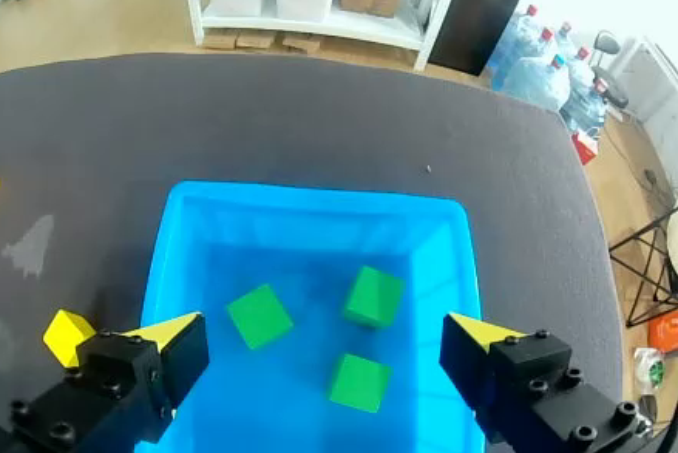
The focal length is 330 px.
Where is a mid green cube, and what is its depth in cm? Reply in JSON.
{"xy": [376, 292], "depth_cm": 18.8}
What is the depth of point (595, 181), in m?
1.223
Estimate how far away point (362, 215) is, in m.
0.179
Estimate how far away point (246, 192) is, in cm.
16.8
